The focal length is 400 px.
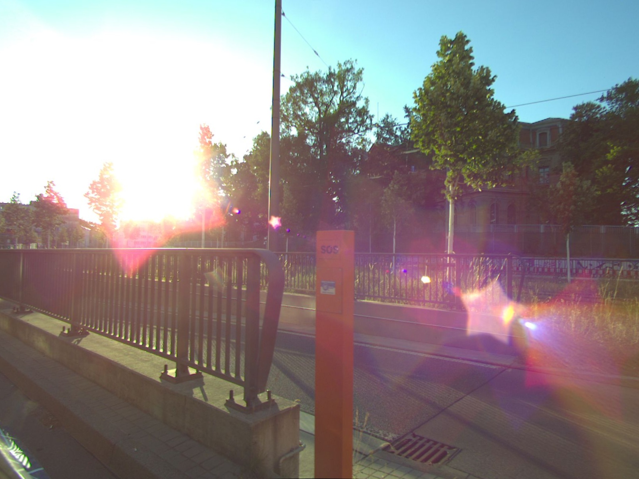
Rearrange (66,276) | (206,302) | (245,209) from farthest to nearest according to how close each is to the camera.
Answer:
(245,209), (206,302), (66,276)

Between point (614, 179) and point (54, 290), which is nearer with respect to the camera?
point (54, 290)

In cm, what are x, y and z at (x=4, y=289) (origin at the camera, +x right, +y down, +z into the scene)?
(-579, 90, 730)

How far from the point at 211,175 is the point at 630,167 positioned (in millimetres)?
41658

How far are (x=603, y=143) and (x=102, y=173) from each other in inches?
1714

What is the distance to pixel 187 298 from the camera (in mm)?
12528

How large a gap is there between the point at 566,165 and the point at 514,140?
1422 centimetres

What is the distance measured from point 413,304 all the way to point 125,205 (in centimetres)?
1887

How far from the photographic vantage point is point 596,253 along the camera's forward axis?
1240 inches

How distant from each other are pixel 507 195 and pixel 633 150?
19.6m

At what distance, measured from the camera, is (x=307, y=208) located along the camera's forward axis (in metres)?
45.8

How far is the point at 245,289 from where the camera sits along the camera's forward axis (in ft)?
36.3

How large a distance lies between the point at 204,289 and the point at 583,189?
17865mm

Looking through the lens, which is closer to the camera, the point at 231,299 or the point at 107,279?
the point at 107,279

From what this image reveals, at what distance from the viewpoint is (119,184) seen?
859 inches

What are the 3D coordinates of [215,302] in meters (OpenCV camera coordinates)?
(-3.04, 1.79, 11.57)

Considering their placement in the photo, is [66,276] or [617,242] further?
[617,242]

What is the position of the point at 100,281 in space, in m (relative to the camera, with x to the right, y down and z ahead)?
(-2.36, 0.44, 4.29)

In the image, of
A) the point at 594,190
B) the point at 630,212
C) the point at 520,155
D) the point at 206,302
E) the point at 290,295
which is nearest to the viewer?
the point at 520,155

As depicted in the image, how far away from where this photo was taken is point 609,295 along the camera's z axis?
15271 millimetres

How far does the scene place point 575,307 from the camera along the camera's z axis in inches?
376

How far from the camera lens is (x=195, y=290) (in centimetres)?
1227

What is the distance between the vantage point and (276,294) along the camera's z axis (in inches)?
390
